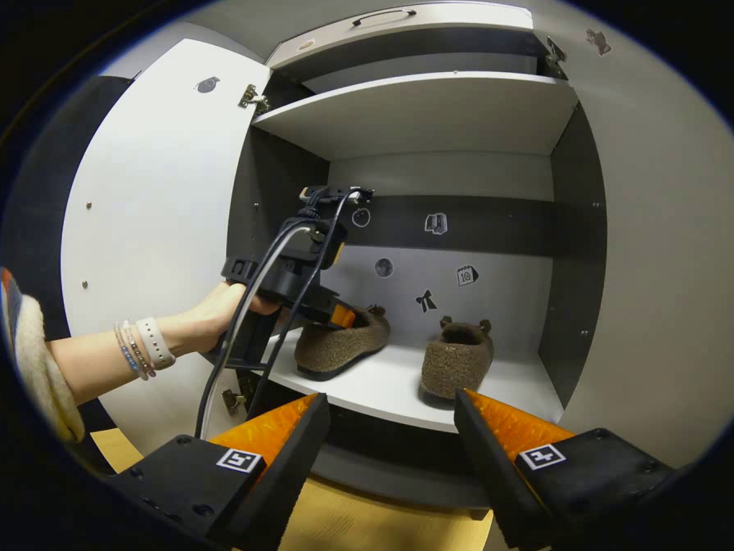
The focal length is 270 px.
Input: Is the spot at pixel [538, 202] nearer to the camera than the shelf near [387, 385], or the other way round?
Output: shelf near [387, 385]
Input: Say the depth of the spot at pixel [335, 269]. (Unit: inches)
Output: 23.2
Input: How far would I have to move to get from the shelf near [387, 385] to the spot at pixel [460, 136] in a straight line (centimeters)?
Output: 47.4
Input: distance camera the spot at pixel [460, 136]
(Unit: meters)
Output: 0.384
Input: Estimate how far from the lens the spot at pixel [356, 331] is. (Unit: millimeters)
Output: 365
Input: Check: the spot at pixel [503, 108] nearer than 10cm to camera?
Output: no
